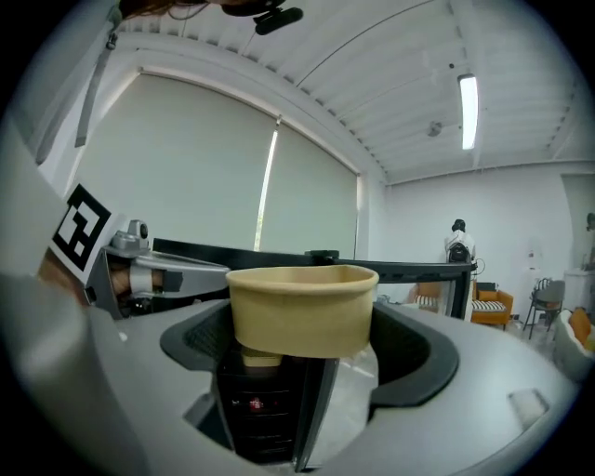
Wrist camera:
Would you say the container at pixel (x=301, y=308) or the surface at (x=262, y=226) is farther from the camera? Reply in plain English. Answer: Of the container at pixel (x=301, y=308) and the surface at (x=262, y=226), the one sitting further away is the surface at (x=262, y=226).
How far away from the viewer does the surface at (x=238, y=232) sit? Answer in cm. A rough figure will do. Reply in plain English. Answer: From where the picture was taken, the surface at (x=238, y=232) is about 119 cm away.
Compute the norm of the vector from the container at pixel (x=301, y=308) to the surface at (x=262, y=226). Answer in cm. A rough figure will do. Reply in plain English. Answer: The distance from the container at pixel (x=301, y=308) to the surface at (x=262, y=226) is 133 cm.
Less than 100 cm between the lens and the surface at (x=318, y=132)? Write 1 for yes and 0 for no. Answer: 0
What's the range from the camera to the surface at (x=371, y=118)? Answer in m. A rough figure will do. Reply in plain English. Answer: The estimated depth of the surface at (x=371, y=118) from the camera is 1.56 m.
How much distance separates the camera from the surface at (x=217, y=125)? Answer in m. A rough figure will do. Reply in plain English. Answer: Along the camera's viewing axis, the surface at (x=217, y=125) is 1.01 m out.
